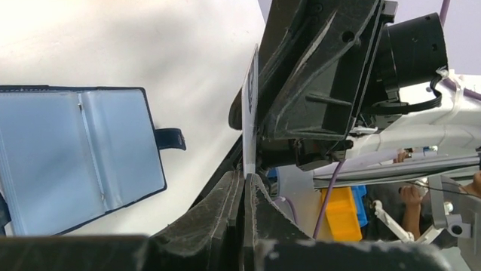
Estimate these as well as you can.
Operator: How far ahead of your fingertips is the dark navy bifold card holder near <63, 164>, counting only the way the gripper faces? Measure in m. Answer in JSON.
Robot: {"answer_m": 0.049}
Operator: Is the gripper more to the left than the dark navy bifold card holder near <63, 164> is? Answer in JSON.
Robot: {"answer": false}
